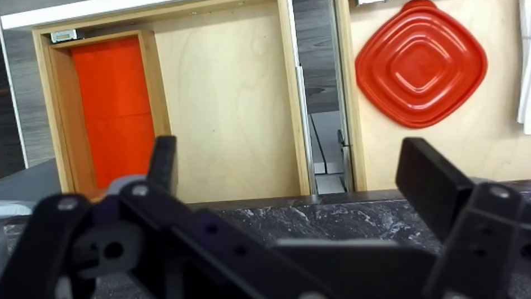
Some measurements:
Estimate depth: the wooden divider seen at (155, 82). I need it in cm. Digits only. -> 65.0
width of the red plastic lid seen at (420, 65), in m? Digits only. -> 0.162
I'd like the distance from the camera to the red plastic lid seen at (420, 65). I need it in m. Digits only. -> 0.599
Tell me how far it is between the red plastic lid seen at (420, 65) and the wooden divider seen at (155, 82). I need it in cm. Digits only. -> 39.7
